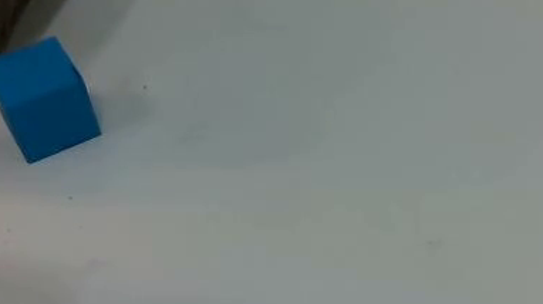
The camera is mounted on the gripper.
Q1. Does a 3.8 cm opening suffice to grasp the blue cube at column 43, row 97 across its width?
A1. no

Q2. Depth of the blue cube at column 43, row 97 from the viewer?
A2. Maybe 52.1 cm.

